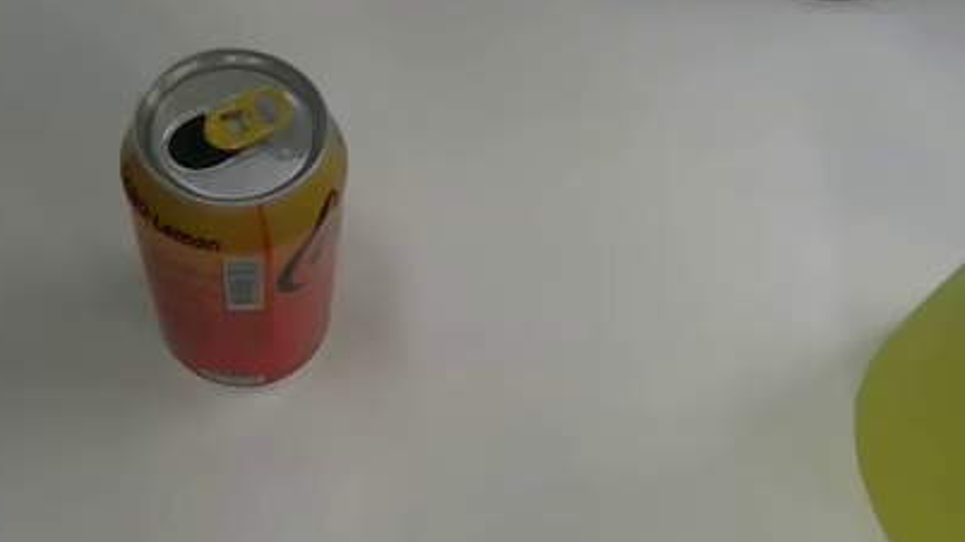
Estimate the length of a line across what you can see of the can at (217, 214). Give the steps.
Actual size ≈ 6.0 cm
Edge pixels: (130, 204), (337, 229)
Apparent size = √((337 − 130)² + (229 − 204)²) = 209 px
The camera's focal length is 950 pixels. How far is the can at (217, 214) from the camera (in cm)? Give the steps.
Depth = focal length × actual size / apparent size = 950 × 6.0 / 209 = 27.3 cm
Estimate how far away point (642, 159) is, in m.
0.427
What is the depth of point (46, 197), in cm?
38.1
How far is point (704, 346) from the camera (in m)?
0.387
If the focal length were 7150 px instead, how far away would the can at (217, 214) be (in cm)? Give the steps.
Depth = focal length × actual size / apparent size = 7150 × 6.0 / 209 = 205.3 cm
